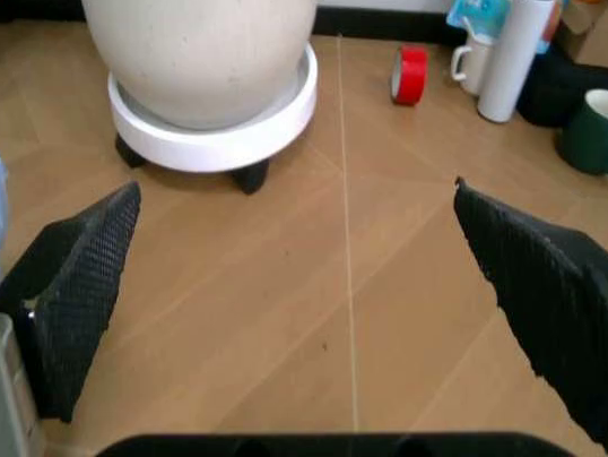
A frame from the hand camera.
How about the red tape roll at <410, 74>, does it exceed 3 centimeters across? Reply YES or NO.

YES

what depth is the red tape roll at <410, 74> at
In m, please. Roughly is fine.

0.74 meters

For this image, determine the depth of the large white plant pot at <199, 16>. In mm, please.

463 millimeters

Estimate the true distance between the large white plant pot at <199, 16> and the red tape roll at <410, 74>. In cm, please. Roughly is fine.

48 centimeters

